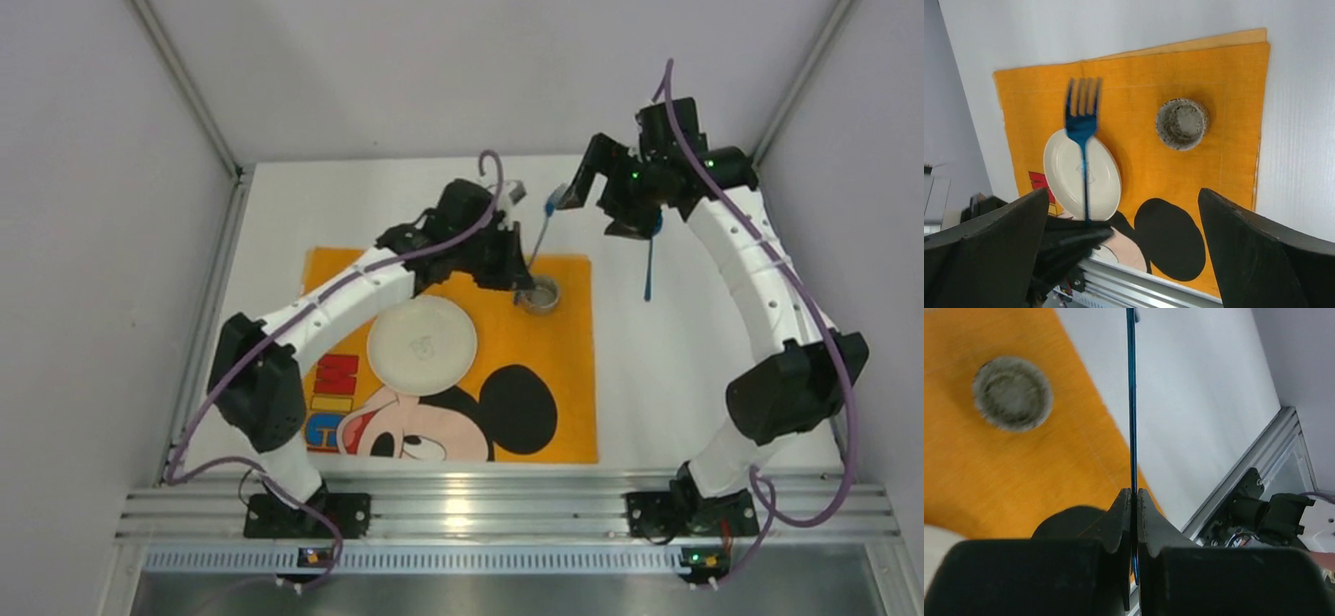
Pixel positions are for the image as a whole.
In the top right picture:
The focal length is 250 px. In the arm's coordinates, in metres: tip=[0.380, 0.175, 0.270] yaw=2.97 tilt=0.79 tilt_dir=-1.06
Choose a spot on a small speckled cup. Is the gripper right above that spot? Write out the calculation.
Small speckled cup: at (1181, 123)
Where the gripper would land: (1218, 128)
Offset right in the image ≈ -0.054 m
Offset up in the image ≈ 0.003 m
Image right, in the arm's axes = (cos(yaw), sin(yaw)) = (cos(2.97), sin(2.97)) = (-0.985, 0.171)
Image up, in the arm's axes = (-sin(yaw), cos(yaw)) = (-0.171, -0.985)
Move = offset right * image right + offset up * image up = -0.054 * (-0.985, 0.171) + 0.003 * (-0.171, -0.985) = (0.053, -0.012) m
Target = tip + move = (0.380, 0.175) + (0.053, -0.012) = (0.433, 0.163) m
Distance to move = sqrt(0.053^2 + (-0.012)^2) = 0.054 m
Lined up (within 0.02 m)? 0.054 >= 0.02, so no
